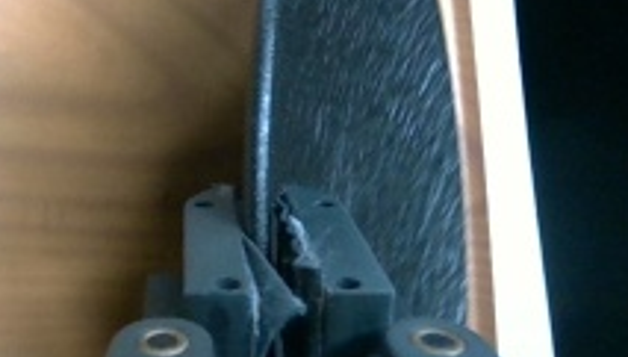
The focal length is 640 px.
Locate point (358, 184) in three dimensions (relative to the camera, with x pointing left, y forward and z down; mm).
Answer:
(-12, 197, 2)

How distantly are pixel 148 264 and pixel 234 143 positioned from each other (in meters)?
0.05

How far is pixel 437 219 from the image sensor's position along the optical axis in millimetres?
243

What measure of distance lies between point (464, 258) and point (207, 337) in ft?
0.66

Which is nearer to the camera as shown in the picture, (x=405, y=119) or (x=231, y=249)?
(x=231, y=249)

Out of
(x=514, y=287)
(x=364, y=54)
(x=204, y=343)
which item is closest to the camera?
(x=204, y=343)

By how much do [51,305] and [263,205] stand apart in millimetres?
47

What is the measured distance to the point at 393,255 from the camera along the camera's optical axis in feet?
0.71

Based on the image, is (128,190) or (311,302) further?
(128,190)

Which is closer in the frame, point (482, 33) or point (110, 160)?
point (110, 160)

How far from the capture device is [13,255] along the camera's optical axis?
0.10 m

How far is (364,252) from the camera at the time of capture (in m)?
0.09

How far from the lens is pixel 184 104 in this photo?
15.2cm

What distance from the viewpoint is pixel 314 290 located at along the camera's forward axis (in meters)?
0.08

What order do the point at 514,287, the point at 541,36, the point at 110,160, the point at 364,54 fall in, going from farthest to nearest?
the point at 541,36 > the point at 514,287 > the point at 364,54 > the point at 110,160

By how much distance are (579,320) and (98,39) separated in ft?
1.73

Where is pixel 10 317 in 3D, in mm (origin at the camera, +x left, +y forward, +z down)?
(52, 102, 24)

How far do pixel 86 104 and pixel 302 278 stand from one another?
6.5 cm

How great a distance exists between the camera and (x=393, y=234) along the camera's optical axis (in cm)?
21.6

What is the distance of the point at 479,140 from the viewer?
356 millimetres

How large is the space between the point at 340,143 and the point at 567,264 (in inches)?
17.30

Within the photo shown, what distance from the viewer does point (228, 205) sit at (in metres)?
0.11

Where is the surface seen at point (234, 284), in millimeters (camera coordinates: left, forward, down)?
(10, 80, 13)
